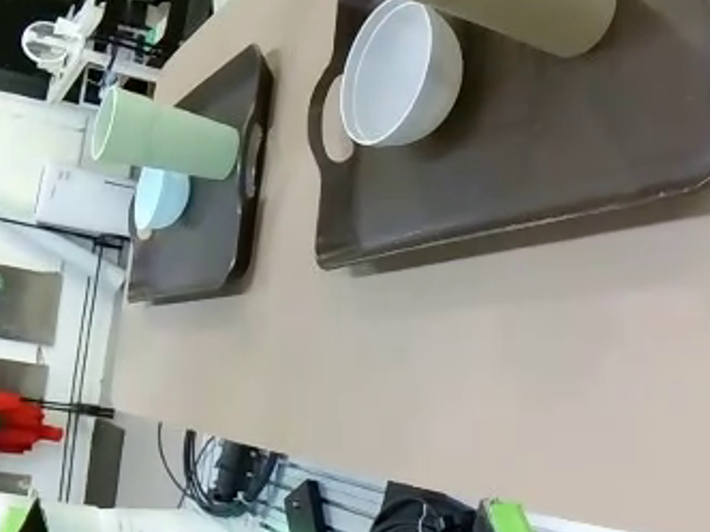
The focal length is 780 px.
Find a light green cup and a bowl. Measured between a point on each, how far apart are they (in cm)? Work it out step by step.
Light green cup: pixel (144, 133), depth ~ 82.5 cm
Bowl: pixel (405, 45), depth ~ 55.5 cm
Difference across the image ~ 23.2 cm
Depth difference = 82.5 - 55.5 = 27.0 cm
Total distance = sqrt(difference across the image**2 + depth difference**2) = sqrt(23.2**2 + 27.0**2) = 35.6 cm
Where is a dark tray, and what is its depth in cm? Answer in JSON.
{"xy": [623, 127], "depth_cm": 39.1}
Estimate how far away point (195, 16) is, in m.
3.28
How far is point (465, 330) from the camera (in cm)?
49.9
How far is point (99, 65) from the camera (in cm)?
328.9
